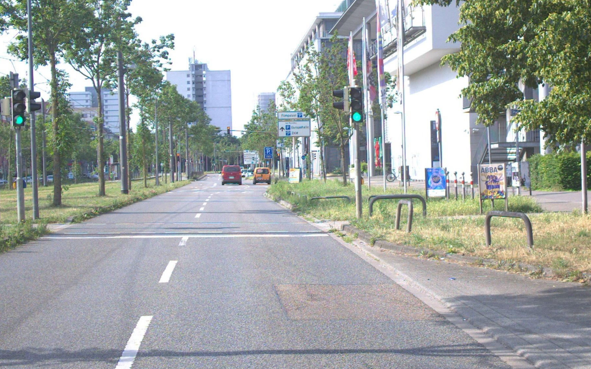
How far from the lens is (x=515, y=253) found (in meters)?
14.9

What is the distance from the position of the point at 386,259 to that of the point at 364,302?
15.3 feet

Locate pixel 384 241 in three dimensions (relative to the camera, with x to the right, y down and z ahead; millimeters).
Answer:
(1488, 944, 18764)

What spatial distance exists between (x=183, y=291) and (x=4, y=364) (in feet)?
15.3

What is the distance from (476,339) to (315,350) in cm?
151

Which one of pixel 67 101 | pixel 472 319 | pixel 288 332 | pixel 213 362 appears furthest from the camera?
pixel 67 101

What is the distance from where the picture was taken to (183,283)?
13.9 meters

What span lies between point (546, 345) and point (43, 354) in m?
4.04

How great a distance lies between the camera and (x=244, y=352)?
8.99 metres

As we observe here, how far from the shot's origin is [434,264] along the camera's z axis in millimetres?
15687

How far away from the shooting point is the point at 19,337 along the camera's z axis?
973 cm

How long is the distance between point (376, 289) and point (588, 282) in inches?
95.9

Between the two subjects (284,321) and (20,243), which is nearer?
(284,321)

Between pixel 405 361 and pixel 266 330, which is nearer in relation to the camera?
pixel 405 361

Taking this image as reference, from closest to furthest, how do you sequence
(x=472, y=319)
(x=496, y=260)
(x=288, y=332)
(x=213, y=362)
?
(x=213, y=362) < (x=288, y=332) < (x=472, y=319) < (x=496, y=260)

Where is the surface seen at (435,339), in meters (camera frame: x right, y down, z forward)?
(1.21, 1.33, 9.72)

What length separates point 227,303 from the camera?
12.1m

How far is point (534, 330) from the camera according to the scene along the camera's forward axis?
9.93 m

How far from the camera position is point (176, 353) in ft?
29.2

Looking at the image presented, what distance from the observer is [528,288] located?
12.7 m

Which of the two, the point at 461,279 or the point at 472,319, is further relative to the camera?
the point at 461,279

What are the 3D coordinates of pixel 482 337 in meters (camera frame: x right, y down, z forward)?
(1.64, 1.33, 9.81)

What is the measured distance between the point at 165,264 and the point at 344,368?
8201 mm
